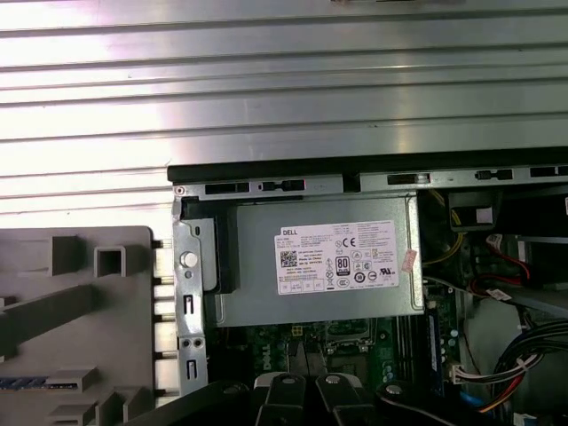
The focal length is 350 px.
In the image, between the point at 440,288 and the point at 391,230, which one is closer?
the point at 391,230

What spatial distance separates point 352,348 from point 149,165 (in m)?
0.29

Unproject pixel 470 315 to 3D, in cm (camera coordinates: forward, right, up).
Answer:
(37.4, 20.0, -10.5)

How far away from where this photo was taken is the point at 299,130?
0.39 m

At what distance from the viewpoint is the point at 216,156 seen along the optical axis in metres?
0.38

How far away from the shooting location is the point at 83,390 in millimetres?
344

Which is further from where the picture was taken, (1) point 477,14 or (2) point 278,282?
(1) point 477,14

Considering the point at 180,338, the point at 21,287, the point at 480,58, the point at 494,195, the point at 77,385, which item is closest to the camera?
the point at 180,338

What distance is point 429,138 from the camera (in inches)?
15.33

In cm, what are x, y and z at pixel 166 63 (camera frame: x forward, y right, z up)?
(38.5, -13.0, 17.0)

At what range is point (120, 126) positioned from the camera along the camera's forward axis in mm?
382

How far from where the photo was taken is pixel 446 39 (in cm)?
39.4

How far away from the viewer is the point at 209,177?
0.21m

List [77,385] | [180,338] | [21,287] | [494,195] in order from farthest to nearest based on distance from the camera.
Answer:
[21,287], [77,385], [494,195], [180,338]

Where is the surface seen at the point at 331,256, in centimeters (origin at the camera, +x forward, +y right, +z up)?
(22.4, 3.0, -2.5)

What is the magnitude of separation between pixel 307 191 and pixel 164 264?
22.6 cm

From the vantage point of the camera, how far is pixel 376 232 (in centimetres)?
22.5

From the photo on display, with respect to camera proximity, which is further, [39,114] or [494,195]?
[39,114]

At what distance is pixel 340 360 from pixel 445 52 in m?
0.36

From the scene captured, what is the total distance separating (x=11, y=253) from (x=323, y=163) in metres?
0.36

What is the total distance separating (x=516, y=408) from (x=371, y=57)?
414 millimetres

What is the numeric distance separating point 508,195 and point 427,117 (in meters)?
0.13

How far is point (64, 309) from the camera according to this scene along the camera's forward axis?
1.060 feet
